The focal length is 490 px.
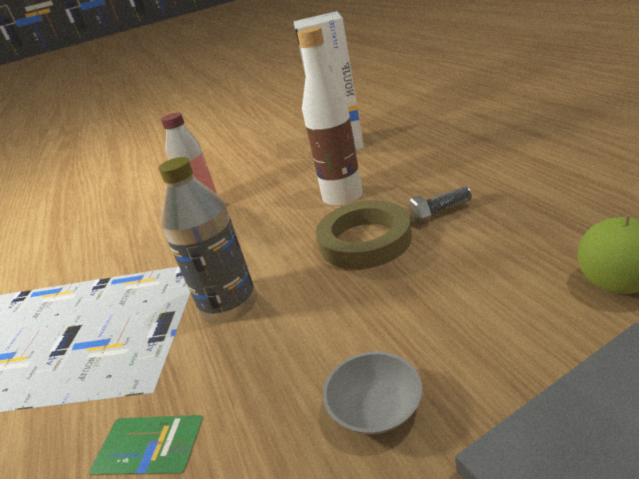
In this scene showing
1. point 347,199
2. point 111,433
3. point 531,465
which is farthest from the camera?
point 347,199

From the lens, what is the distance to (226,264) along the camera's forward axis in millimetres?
505

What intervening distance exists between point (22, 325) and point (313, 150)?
1.406ft

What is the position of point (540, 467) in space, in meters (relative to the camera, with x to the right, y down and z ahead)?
(0.143, 0.148, 0.320)

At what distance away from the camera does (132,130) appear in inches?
48.26

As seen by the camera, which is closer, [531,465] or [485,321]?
[531,465]

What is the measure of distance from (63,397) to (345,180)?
0.421m

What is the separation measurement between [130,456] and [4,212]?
0.722 metres

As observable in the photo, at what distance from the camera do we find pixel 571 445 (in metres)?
0.328

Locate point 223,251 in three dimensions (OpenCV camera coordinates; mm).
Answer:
(-97, 12, 497)

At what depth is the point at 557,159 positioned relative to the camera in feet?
2.249

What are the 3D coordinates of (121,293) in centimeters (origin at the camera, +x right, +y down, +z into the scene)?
(-25.1, 6.8, 62.6)

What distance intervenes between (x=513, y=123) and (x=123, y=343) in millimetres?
671

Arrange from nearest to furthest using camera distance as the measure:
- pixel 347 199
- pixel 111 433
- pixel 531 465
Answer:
pixel 531 465
pixel 111 433
pixel 347 199

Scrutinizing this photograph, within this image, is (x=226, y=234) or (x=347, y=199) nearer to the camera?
(x=226, y=234)

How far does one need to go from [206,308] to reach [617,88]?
0.780 meters

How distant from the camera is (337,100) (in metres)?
0.630

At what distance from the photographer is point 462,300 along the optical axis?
1.612ft

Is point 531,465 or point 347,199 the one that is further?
point 347,199

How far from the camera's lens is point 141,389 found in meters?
0.478

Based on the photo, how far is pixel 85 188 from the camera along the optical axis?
0.957 meters

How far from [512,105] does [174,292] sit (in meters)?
0.657

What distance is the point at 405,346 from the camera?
1.496 ft
